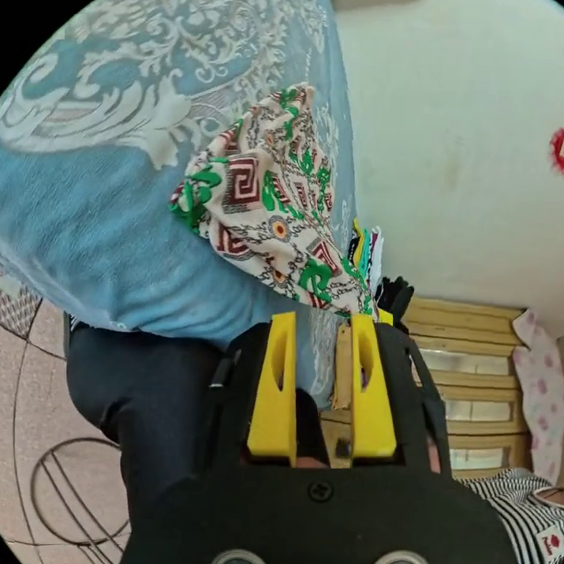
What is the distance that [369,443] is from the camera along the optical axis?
0.170 feet

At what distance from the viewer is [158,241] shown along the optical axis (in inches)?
6.69

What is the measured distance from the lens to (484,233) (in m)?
1.182

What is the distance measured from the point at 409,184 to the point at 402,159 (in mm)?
180

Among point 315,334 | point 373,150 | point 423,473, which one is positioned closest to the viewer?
point 423,473

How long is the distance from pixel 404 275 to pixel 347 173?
49.65 inches

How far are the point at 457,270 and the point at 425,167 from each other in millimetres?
1061

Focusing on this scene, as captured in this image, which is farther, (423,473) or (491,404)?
(491,404)

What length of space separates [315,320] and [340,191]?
23.57 inches

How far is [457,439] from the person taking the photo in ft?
3.800

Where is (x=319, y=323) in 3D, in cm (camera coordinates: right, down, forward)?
(12.3, 13.5, 70.8)

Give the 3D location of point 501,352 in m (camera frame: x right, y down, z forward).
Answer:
(2.119, 0.585, 1.380)

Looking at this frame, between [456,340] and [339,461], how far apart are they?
1593mm

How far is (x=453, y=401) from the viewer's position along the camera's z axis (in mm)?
1363

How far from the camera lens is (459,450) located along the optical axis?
3.590ft

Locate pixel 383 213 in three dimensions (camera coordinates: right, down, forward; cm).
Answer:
(69.1, -50.8, 143.4)

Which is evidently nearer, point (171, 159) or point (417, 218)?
point (171, 159)

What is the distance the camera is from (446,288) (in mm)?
1816

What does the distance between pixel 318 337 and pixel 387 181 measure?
1.114 metres

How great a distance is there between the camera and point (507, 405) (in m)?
1.106

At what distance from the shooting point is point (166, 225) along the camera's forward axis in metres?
0.171

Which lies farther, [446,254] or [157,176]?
[446,254]

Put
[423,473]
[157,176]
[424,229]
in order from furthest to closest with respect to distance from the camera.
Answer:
[424,229], [157,176], [423,473]
